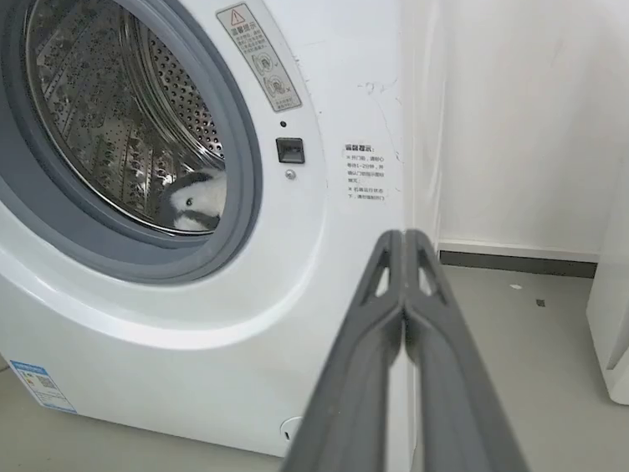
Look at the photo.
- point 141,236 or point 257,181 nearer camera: point 257,181
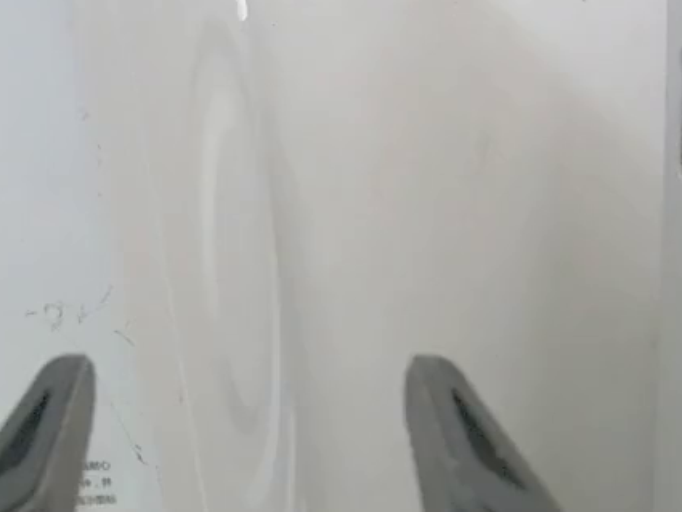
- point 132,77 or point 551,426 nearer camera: point 132,77
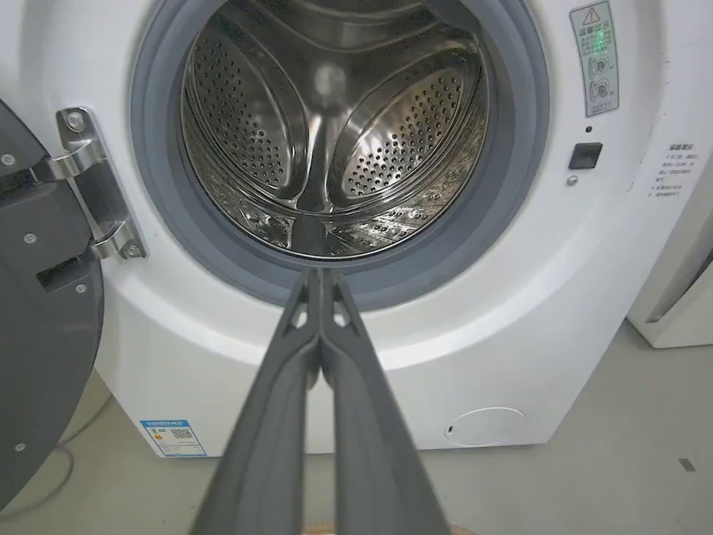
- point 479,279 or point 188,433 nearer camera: point 479,279
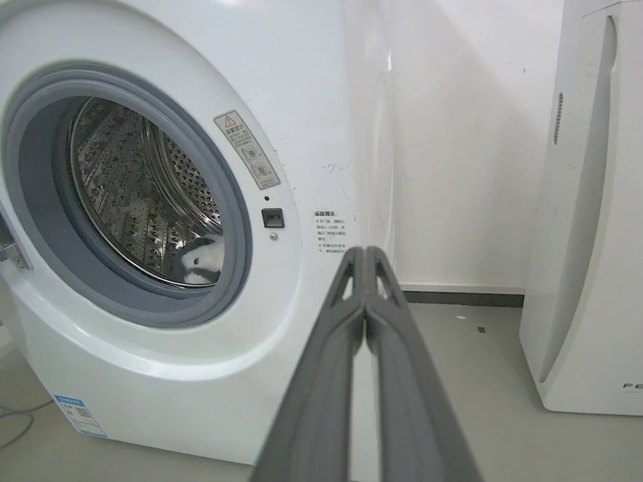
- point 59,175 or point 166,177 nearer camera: point 59,175
